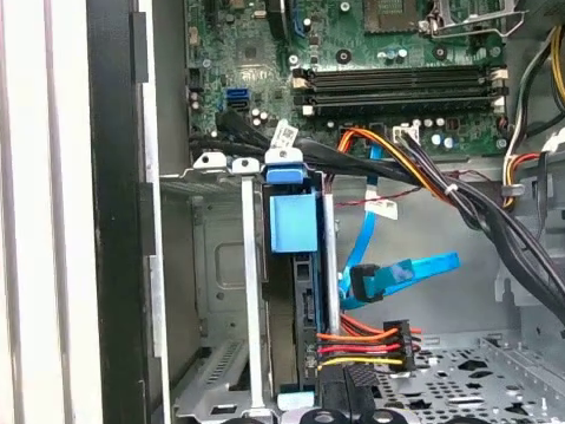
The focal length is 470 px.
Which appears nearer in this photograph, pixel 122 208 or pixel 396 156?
pixel 122 208

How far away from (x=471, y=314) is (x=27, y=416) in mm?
362

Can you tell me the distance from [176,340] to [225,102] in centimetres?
17.7

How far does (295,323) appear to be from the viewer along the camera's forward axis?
221mm

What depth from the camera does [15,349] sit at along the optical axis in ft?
1.27

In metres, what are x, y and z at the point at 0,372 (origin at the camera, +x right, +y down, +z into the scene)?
(-0.224, 0.128, 0.386)

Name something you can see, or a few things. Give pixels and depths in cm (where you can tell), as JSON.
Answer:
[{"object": "motherboard", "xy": [401, 36], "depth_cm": 35.4}, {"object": "blue data cable", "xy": [401, 272]}, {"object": "power plug", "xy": [399, 346], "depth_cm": 22.2}, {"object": "disk", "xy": [300, 307], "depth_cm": 22.0}]

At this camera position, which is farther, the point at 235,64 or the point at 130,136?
the point at 235,64

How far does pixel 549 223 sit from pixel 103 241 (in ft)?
1.04

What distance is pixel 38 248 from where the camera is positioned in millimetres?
386

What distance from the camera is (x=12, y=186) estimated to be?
15.27 inches

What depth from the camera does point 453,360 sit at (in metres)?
0.33

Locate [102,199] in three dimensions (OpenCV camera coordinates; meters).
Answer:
(-0.076, -0.006, 0.204)

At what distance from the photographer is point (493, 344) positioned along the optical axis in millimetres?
354

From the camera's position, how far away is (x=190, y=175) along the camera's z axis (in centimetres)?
23.0

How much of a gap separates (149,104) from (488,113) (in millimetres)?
260

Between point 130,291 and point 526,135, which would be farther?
point 526,135

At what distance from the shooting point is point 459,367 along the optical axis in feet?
1.02
